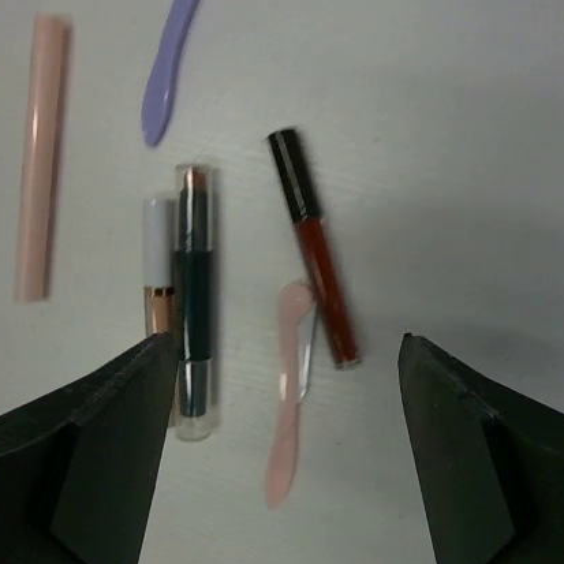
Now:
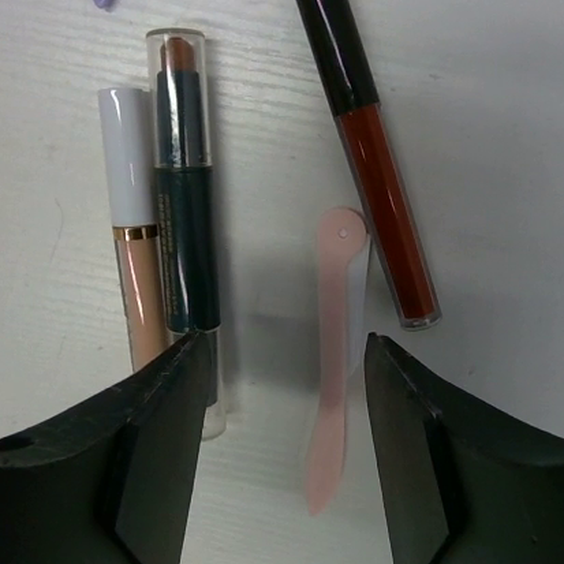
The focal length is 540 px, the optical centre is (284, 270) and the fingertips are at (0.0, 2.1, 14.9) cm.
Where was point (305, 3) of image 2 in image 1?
[275, 153]
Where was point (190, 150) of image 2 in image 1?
[198, 240]
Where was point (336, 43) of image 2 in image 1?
[295, 176]
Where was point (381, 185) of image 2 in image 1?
[322, 269]
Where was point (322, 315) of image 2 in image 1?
[281, 357]
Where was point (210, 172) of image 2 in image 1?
[210, 255]
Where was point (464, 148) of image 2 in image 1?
[379, 246]
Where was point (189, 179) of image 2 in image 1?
[196, 258]
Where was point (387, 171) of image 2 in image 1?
[325, 260]
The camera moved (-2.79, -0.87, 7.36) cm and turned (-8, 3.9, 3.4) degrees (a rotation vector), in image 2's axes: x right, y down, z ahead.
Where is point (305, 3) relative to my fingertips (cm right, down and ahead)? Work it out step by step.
Match in image 1: (275, 153)
Lens distortion: small
With the camera's turn undone = (275, 153) rotated by (8, -3.9, -3.4) degrees = (227, 72)
Parallax in x = 227 − 305 = -78 px
Pixels from centre = 227 − 284 = -57 px
Depth = (focal length × move right − pixels from centre × move ahead) / parallax = (540 × (-2.79) − (-57) × 7.36) / (-78) = (-1506.6 − (-419.52)) / (-78) = -1087.08 / (-78) = 13.9 cm
Right of the camera = (x − centre x) × depth / focal length = (305 − 284) × 13.9 / 540 = 0.5 cm
Down from the camera = (y − centre y) × depth / focal length = (3 − 270) × 13.9 / 540 = -6.9 cm
Offset = (right, down, depth) − fingertips = (0.5, -6.9, 13.9) − (0.0, 2.1, 14.9) = (0.5, -9.0, -1.0) cm
Between the fingers? no
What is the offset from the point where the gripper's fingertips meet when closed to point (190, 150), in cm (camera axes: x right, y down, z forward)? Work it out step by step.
Match in image 1: (198, 240)
Lens distortion: small
With the camera's turn undone = (198, 240) rotated by (8, -3.9, -3.4) degrees = (154, 169)
Parallax in x = 154 − 190 = -36 px
Pixels from centre = 154 − 284 = -130 px
Depth = (focal length × move right − pixels from centre × move ahead) / parallax = (540 × (-2.79) − (-130) × 7.36) / (-36) = (-1506.6 − (-956.8)) / (-36) = -549.8 / (-36) = 15.3 cm
Right of the camera = (x − centre x) × depth / focal length = (190 − 284) × 15.3 / 540 = -2.7 cm
Down from the camera = (y − centre y) × depth / focal length = (150 − 270) × 15.3 / 540 = -3.4 cm
Offset = (right, down, depth) − fingertips = (-2.7, -3.4, 15.3) − (0.0, 2.1, 14.9) = (-2.7, -5.5, 0.4) cm
Between the fingers? no
